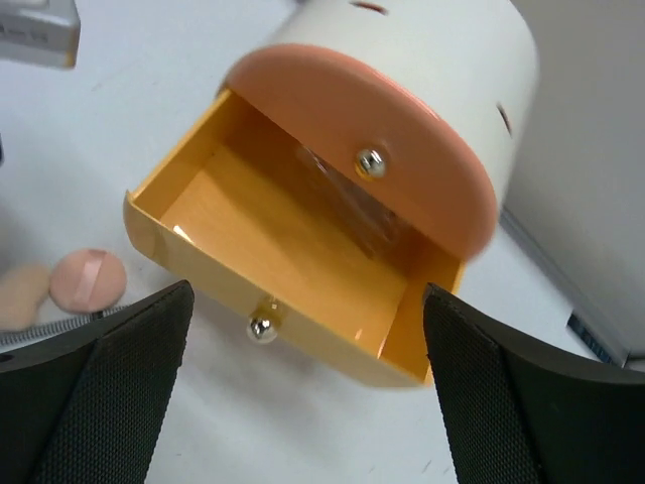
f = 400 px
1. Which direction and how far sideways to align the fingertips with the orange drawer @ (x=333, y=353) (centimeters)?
1.3 cm right
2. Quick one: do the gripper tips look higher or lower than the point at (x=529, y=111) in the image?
lower
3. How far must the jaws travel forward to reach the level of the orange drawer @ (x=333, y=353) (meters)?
0.030 m
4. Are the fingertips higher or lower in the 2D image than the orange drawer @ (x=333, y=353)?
higher
